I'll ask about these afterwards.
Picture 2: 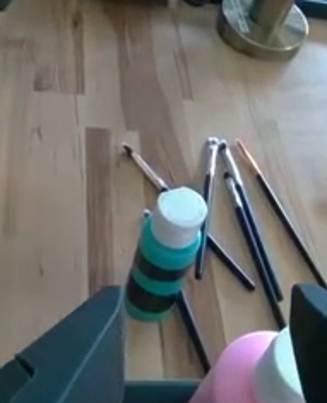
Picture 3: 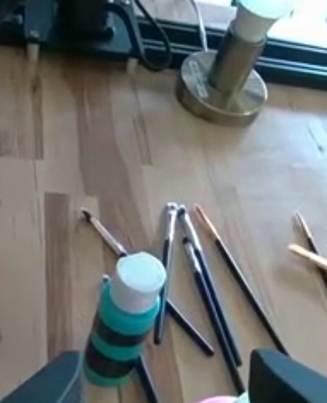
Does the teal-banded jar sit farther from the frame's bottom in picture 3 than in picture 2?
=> no
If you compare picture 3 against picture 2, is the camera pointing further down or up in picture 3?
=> up
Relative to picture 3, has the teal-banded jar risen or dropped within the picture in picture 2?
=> risen
